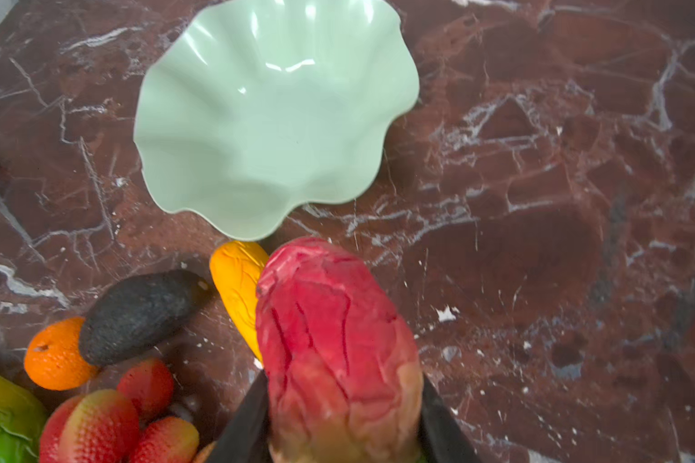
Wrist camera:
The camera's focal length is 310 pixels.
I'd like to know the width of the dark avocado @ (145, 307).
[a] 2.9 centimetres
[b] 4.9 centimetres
[b] 4.9 centimetres
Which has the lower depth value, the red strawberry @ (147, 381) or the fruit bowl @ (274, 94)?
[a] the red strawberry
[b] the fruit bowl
[a] the red strawberry
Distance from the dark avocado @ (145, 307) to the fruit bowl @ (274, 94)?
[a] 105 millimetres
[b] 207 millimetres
[b] 207 millimetres
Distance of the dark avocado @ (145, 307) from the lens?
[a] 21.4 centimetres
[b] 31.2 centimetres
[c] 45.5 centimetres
[a] 21.4 centimetres
